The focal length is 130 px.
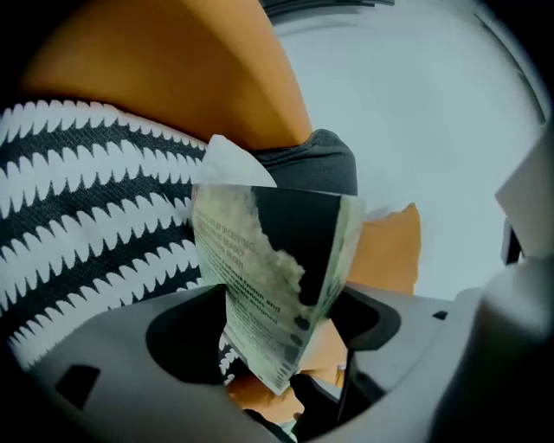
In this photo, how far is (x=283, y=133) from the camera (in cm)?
23.4

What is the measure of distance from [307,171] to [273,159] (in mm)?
90

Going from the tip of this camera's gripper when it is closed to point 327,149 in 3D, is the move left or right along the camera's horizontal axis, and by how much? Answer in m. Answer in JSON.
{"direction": "right", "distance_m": 0.116}

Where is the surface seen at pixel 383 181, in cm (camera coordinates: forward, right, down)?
(34.9, 33.3, -12.0)

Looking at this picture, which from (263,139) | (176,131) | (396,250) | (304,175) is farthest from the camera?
(304,175)

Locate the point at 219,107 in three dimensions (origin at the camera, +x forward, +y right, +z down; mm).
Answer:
(144, -85, -158)

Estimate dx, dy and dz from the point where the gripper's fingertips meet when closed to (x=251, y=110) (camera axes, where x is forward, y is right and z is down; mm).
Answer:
(50, -49, -215)

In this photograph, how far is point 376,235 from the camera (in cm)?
20.4

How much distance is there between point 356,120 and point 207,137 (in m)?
0.458

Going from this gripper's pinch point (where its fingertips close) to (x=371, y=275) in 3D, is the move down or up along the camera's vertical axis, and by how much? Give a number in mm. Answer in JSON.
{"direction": "down", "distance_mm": 38}

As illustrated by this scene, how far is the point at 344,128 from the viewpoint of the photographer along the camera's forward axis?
36.5cm

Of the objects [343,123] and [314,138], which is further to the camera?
[343,123]

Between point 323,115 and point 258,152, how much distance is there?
0.299 metres

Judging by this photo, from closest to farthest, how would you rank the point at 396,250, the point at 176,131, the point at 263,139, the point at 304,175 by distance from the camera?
1. the point at 176,131
2. the point at 396,250
3. the point at 263,139
4. the point at 304,175

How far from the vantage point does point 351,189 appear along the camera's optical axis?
13.34 inches

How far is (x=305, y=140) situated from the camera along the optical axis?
27.9cm

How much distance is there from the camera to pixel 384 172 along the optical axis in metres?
0.344

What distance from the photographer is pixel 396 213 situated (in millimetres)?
245

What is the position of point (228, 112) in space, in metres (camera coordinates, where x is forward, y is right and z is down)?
(0.159, -0.076, -0.160)

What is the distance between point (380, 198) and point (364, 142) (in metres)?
0.192

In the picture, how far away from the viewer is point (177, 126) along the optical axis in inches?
6.19

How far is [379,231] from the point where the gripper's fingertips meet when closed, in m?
0.207

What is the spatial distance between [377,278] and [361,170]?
33.6 cm

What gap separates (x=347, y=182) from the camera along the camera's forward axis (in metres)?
0.334

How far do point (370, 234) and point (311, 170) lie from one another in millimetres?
207

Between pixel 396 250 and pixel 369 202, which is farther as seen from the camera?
pixel 369 202

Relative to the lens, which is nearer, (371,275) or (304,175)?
(371,275)
